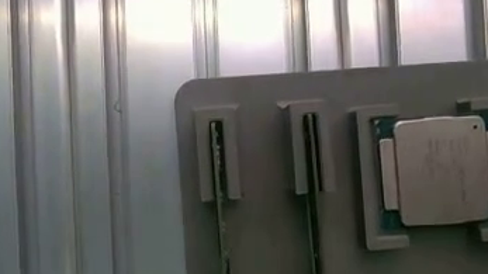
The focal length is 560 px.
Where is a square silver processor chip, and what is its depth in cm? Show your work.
Location: (443, 149)
Edge pixels: (439, 117), (447, 223)
Span in the image = √((447 - 439)² + (223 - 117)²) = 106 px
Actual span ≈ 4.3 cm
Depth = focal length · actual span / span in the image = 560 · 4.3 / 106 = 22.7 cm
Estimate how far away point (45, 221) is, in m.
0.237
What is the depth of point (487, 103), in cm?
22.6
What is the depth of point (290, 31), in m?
0.243
